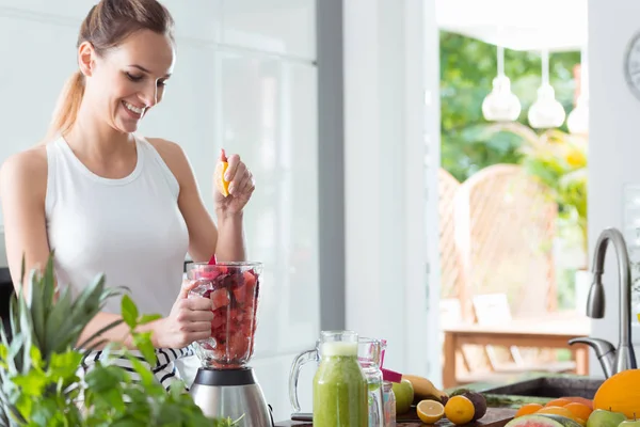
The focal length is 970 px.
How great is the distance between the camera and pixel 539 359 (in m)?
8.85

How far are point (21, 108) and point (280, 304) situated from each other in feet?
4.29

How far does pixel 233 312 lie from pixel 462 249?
652 cm

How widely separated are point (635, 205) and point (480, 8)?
293 cm

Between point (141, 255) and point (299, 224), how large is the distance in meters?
1.92

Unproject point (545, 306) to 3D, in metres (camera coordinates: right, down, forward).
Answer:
(2.16, 0.89, 9.25)

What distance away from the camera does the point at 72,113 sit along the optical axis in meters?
1.87

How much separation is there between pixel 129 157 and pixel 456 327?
12.1 ft

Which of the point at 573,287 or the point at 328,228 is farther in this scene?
the point at 573,287

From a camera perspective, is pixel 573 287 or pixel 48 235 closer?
pixel 48 235

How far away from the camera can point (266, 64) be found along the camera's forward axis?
3.55 m

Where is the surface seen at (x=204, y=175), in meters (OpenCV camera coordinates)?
(-0.39, -0.13, 3.25)

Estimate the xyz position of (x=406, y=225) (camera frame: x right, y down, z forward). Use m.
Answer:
(0.35, 0.05, 3.93)

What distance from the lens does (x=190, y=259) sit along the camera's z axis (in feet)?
7.16

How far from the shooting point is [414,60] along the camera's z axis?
3.93 m

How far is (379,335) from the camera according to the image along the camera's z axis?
3809mm

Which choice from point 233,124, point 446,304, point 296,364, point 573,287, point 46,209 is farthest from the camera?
point 573,287

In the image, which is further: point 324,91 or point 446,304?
point 446,304

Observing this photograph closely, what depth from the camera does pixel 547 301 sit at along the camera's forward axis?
923 cm

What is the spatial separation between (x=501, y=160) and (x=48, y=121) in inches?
355

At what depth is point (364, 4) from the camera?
383cm

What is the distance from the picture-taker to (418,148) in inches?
154

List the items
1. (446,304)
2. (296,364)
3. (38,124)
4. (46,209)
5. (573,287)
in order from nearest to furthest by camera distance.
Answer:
(296,364), (46,209), (38,124), (446,304), (573,287)
